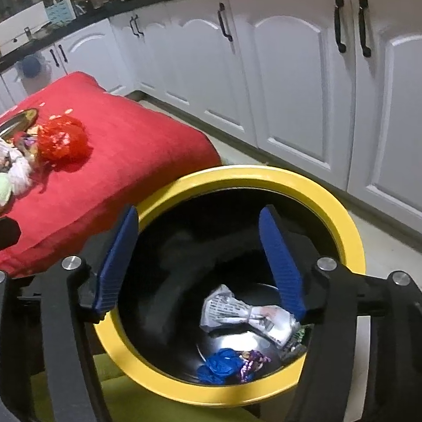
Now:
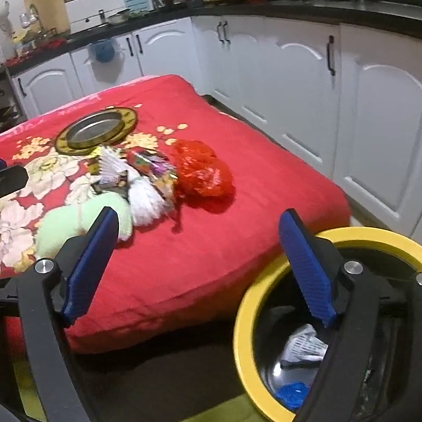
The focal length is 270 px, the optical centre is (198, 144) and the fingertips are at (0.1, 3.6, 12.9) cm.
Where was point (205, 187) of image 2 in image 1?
[57, 149]
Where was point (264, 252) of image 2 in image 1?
[108, 197]
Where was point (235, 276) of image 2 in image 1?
[83, 222]
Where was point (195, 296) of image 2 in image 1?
[50, 244]
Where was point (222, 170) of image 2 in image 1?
[76, 133]
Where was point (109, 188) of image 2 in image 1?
[0, 170]
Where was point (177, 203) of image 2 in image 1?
[44, 170]
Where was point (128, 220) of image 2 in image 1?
[7, 191]
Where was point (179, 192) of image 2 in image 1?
[48, 162]
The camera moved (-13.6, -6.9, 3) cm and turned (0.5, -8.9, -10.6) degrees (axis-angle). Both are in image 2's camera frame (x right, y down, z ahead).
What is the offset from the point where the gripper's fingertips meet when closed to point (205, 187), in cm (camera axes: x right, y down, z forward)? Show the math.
In image 1: (57, 149)
Lens distortion: too large to triangulate
Depth by eye ≈ 30.3 cm
Right of the camera = (x − centre x) × depth ÷ focal length = (205 − 198) × 30.3 ÷ 270 = 0.8 cm
Down from the camera = (y − centre y) × depth ÷ focal length = (187 − 144) × 30.3 ÷ 270 = 4.8 cm
From the fingertips = (right, down, depth) − fingertips = (0.8, 4.8, 30.3) − (0.1, 3.6, 12.9) = (0.7, 1.2, 17.4) cm
Is that point where the fingertips would close? no
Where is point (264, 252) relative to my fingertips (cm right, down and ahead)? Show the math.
In image 1: (108, 197)
Lens distortion: too large to triangulate
Depth by eye ≈ 26.8 cm
Right of the camera ≈ 7.0 cm
Down from the camera ≈ 11.6 cm
From the fingertips = (right, down, depth) − fingertips = (7.0, 11.6, 26.8) − (0.1, 3.6, 12.9) = (6.9, 8.0, 13.9) cm
Is that point where the fingertips would close? no
